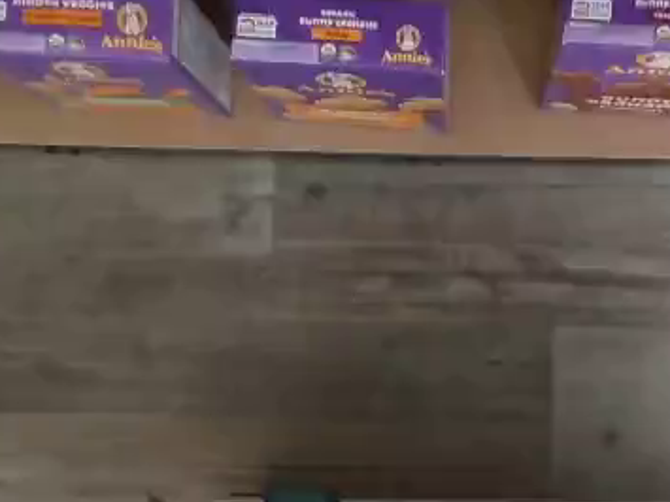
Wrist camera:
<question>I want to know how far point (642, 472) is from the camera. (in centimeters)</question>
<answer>95.5 centimeters</answer>
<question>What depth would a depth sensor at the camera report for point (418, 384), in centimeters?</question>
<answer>98.3 centimeters</answer>
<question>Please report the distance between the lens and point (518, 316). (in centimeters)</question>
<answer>97.7 centimeters</answer>
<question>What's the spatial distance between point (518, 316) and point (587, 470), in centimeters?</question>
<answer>14.7 centimeters</answer>
